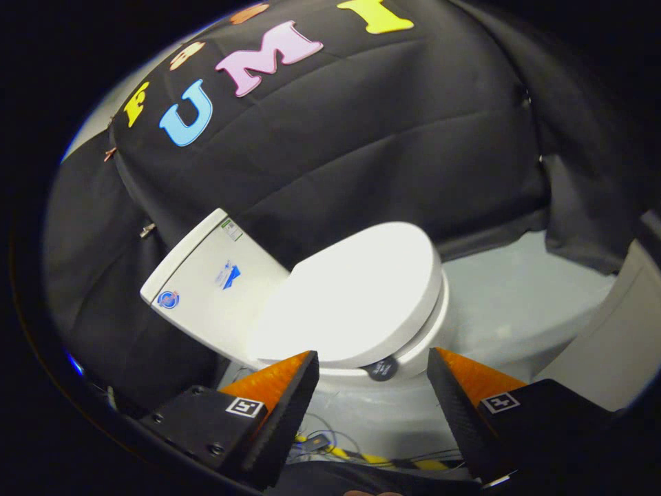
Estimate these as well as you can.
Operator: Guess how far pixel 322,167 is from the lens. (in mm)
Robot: Roughly 708 millimeters.
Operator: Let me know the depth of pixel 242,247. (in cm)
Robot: Roughly 61.7 centimeters.
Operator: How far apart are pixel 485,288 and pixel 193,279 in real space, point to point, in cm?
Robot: Roughly 79.8 centimeters.
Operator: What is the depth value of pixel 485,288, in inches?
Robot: Roughly 21.5 inches.
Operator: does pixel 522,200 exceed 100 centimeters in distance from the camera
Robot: No.
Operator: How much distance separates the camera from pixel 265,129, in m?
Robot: Roughly 0.658 meters.
